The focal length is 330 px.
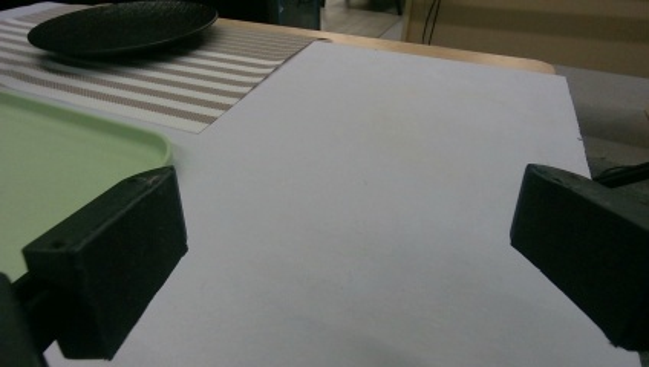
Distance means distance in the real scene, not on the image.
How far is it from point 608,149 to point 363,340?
180.9 cm

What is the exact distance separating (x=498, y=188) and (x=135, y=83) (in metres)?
0.332

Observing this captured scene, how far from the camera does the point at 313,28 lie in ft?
6.637

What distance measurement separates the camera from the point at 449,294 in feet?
0.500

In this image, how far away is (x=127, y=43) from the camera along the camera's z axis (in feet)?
1.291

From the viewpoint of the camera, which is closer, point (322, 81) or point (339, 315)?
point (339, 315)

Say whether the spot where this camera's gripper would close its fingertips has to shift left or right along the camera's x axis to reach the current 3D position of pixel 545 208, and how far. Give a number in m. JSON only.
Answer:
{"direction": "right", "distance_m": 0.045}

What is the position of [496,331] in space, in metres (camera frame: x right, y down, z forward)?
(0.073, 0.062, 0.139)

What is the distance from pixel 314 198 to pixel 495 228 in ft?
0.337

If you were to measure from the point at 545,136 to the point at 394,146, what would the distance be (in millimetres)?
117

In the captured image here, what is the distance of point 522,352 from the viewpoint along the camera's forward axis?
0.434ft

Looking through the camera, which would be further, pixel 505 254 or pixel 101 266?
pixel 505 254

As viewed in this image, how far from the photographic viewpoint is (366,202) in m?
0.199

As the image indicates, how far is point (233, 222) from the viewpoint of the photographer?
18.8 centimetres

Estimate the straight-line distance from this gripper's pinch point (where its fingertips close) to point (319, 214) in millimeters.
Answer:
81

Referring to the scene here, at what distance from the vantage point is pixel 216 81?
0.325 meters

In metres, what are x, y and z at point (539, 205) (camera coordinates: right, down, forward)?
(0.054, 0.006, 0.082)

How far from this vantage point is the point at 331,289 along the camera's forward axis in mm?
155

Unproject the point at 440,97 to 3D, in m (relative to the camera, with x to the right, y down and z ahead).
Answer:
(0.105, -0.078, 0.300)

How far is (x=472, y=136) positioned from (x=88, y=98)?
334 mm

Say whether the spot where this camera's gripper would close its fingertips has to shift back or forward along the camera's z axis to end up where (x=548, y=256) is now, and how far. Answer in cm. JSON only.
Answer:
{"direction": "back", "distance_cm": 3.3}

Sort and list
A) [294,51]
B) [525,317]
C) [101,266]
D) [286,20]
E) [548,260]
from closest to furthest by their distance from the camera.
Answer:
[101,266]
[548,260]
[525,317]
[294,51]
[286,20]

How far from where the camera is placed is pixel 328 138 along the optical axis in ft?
0.823

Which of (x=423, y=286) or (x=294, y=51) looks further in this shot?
(x=294, y=51)

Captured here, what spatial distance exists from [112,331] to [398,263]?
0.424ft

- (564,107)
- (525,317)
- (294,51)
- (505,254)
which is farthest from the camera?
(294,51)

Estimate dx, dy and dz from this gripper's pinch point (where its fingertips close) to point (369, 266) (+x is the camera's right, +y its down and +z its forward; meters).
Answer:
(0.014, 0.035, 0.052)
